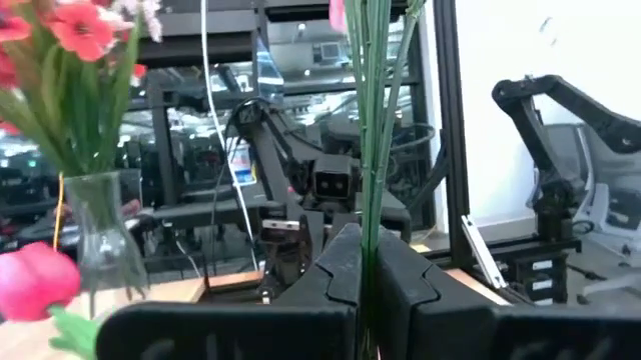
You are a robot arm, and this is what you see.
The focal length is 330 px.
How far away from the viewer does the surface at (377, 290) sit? ~8.5 centimetres
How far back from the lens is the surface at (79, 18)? ~22.5 centimetres
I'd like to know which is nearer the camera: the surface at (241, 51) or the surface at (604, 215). the surface at (604, 215)
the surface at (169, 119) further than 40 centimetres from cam yes
